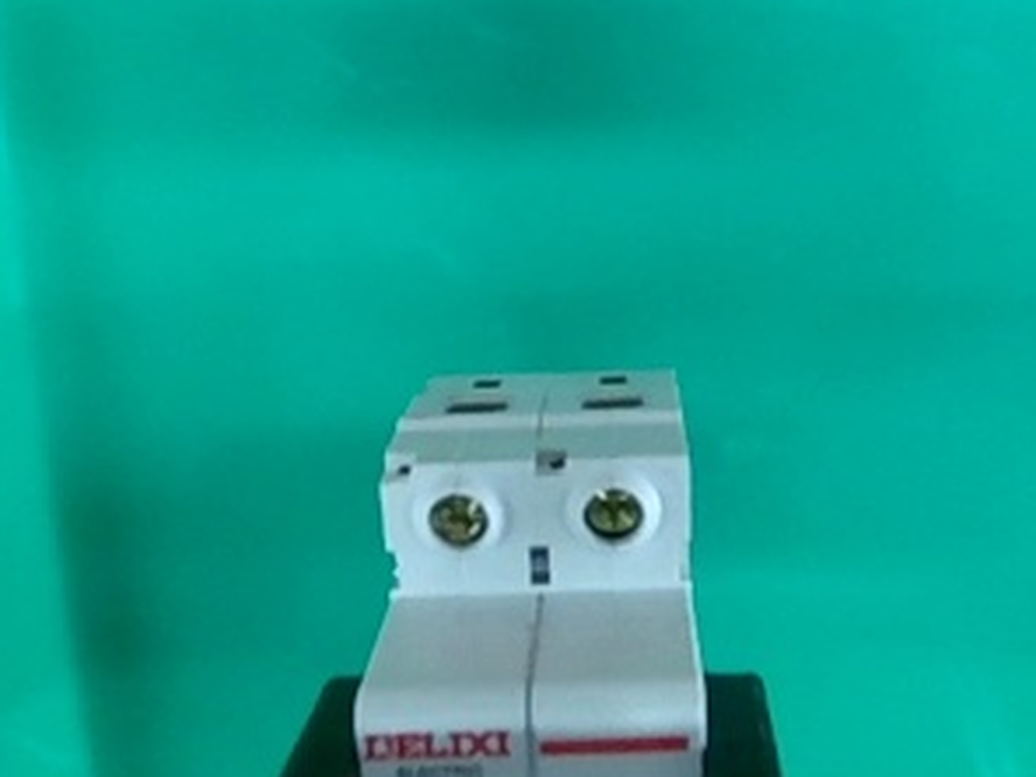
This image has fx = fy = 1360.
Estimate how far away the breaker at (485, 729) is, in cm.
13.7
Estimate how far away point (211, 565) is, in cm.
28.1
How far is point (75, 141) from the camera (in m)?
0.258
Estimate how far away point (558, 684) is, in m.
0.142
